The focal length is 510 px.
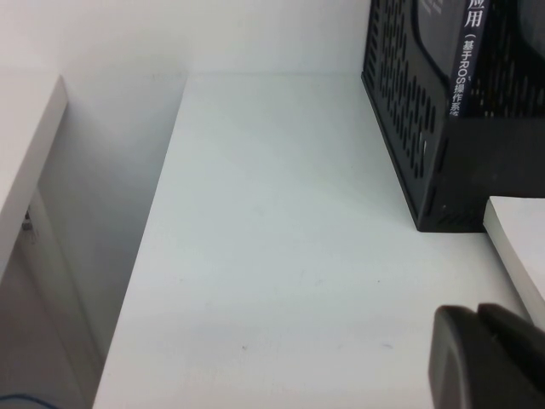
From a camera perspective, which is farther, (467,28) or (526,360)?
(467,28)

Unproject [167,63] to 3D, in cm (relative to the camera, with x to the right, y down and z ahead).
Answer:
(-11.0, -16.0, 55.9)

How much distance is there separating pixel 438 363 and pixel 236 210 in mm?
300

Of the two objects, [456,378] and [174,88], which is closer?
[456,378]

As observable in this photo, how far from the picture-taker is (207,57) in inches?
22.05

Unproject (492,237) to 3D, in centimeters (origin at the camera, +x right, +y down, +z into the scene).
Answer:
(15.7, 1.8, 36.5)

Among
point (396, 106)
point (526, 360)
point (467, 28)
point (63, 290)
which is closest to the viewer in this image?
point (526, 360)

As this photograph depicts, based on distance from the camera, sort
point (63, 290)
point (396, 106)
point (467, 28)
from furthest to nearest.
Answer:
point (63, 290) → point (396, 106) → point (467, 28)

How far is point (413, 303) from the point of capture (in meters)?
0.332

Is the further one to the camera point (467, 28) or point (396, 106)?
point (396, 106)

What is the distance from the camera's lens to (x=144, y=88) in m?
0.573

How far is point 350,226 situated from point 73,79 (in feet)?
1.172

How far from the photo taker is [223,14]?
1.750ft

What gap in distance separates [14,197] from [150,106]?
0.721ft

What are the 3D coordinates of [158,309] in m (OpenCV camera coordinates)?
(-0.069, 0.062, 0.324)

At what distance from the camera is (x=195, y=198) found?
0.411 m

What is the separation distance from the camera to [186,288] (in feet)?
1.108

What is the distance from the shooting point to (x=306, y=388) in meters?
0.284

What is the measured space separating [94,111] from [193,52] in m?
0.133

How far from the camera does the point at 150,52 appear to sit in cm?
54.9

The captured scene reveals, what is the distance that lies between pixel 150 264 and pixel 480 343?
0.290 metres

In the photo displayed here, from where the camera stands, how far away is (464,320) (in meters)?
0.100

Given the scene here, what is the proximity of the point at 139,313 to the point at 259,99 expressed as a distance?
29.4 cm
